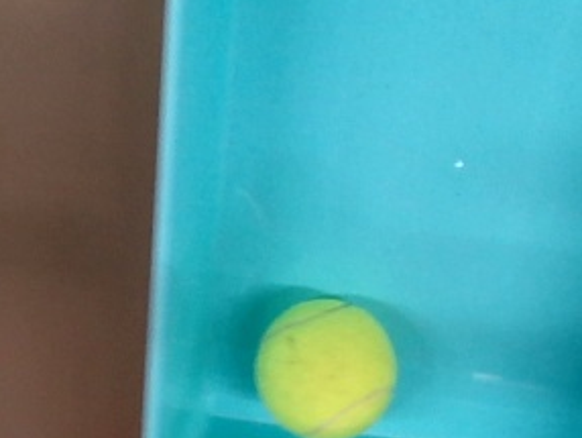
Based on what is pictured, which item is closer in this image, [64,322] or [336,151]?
[336,151]

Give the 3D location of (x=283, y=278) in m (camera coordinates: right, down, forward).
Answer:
(-0.004, 0.029, 0.386)

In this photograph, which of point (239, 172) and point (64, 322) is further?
point (64, 322)

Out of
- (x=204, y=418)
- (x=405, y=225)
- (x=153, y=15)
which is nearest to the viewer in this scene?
(x=153, y=15)

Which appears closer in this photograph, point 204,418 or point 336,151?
point 336,151

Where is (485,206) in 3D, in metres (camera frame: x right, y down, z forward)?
(0.091, -0.006, 0.371)

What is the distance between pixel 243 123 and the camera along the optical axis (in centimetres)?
36.4

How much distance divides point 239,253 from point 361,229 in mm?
60

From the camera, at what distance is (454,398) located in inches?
15.83

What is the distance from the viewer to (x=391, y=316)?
39.0 cm

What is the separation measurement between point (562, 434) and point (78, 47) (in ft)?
1.007

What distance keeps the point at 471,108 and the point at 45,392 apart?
25.9cm

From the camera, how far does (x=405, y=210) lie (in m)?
0.374

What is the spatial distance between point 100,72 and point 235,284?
0.118 m

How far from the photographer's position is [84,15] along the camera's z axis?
35.2cm

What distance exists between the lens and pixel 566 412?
401mm

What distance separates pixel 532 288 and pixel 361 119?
118mm

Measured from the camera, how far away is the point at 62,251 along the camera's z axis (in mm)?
386

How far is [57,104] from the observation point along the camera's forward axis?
0.364 m

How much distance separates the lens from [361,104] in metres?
0.359

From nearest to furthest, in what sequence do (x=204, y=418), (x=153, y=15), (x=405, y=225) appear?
(x=153, y=15), (x=405, y=225), (x=204, y=418)

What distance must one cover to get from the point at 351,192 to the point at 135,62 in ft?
0.378

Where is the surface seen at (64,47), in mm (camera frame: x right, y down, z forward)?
(-103, -77, 357)
